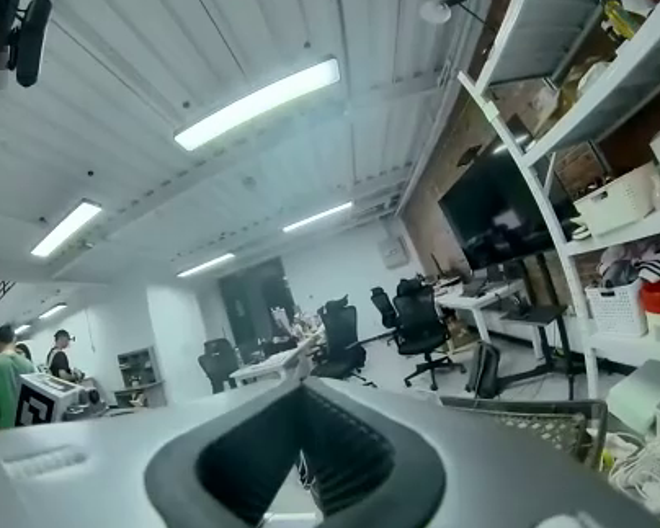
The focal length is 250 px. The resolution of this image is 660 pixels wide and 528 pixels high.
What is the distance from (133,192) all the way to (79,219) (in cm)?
71.9

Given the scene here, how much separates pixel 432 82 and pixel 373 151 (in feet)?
4.348

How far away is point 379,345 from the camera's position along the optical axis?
474.4 cm

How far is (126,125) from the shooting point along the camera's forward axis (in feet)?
4.543

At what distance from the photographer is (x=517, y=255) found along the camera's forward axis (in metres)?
1.469

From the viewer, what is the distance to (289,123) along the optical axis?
7.079ft

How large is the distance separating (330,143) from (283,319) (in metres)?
2.742

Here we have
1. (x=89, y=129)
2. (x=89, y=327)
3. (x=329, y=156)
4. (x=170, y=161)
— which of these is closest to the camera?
(x=89, y=129)

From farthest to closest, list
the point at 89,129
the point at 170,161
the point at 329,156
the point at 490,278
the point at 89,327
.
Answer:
the point at 89,327
the point at 329,156
the point at 490,278
the point at 170,161
the point at 89,129

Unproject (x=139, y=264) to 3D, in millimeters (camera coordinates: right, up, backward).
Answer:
(-3339, -20, -3591)

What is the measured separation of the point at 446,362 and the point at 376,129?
9.694ft

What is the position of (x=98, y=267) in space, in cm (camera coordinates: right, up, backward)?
(-397.1, -8.7, -319.1)

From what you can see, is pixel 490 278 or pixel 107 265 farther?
pixel 107 265

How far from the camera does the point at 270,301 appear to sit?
475.6 centimetres

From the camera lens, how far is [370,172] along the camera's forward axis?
153.14 inches

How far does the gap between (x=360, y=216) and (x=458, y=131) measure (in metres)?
2.721

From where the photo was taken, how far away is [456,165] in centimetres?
177.6

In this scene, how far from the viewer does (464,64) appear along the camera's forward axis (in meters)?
1.585

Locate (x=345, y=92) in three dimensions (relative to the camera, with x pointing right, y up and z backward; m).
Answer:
(0.176, 1.624, -2.045)

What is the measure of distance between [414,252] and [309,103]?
3.598m

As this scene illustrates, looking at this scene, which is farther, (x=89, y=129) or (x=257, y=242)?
(x=257, y=242)

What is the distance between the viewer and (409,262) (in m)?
4.823
